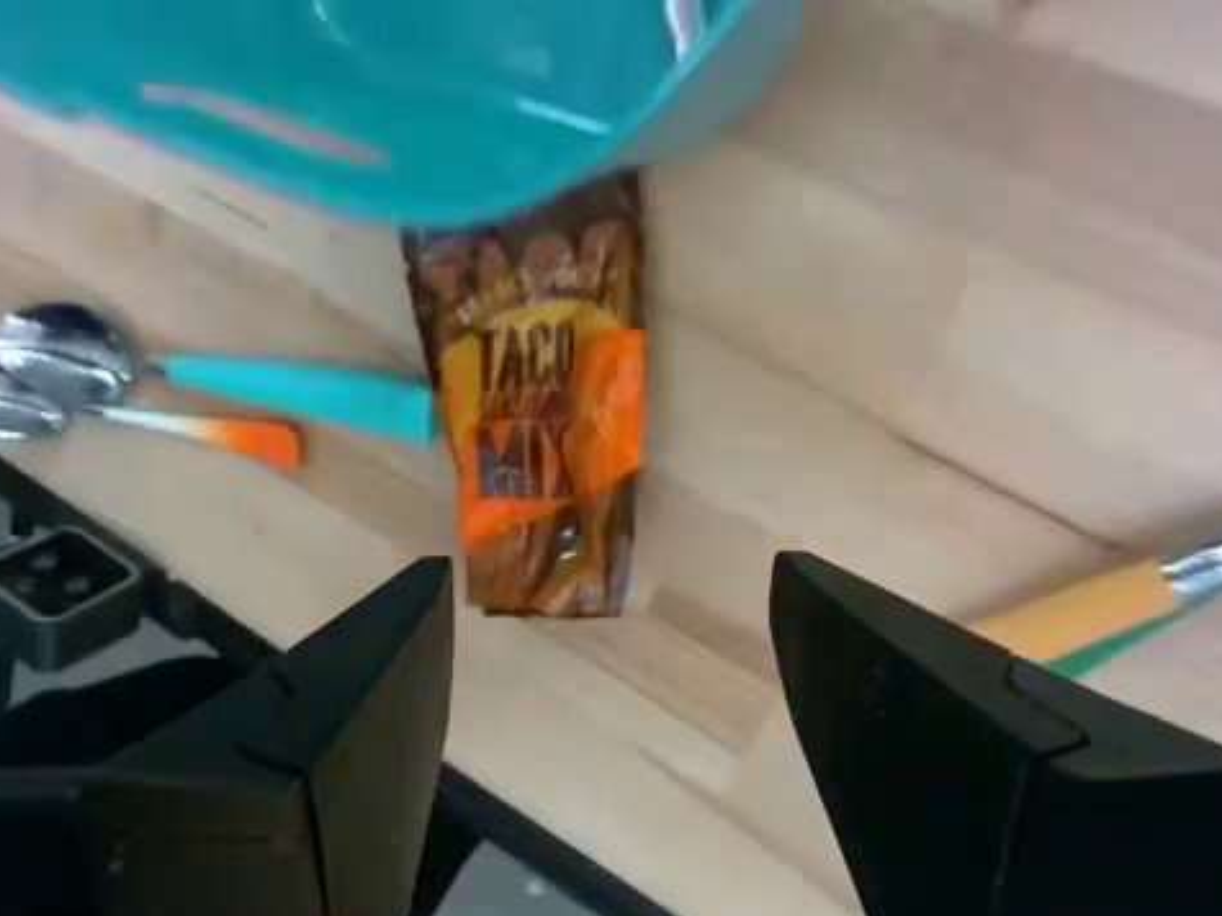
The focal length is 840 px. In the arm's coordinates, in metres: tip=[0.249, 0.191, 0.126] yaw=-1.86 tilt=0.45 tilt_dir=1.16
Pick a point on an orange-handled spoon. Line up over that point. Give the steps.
Orange-handled spoon: at (1174, 580)
Going straight down, the gripper lands at: (810, 392)
Error right in the image: about 0.088 m
Error up in the image: about -0.035 m
Image right, in the arm's axes = (cos(yaw), sin(yaw)) = (cos(-1.86), sin(-1.86)) = (-0.285, -0.958)
Image up, in the arm's axes = (-sin(yaw), cos(yaw)) = (0.958, -0.285)
Move = error right * image right + error up * image up = 0.088 * (-0.285, -0.958) + (-0.035) * (0.958, -0.285) = (-0.059, -0.074) m
Target = tip + move = (0.249, 0.191) + (-0.059, -0.074) = (0.190, 0.117) m
Length of the move = sqrt((-0.059)^2 + (-0.074)^2) = 0.095 m
Already lined up (within 0.02 m)? 0.095 >= 0.02, so no
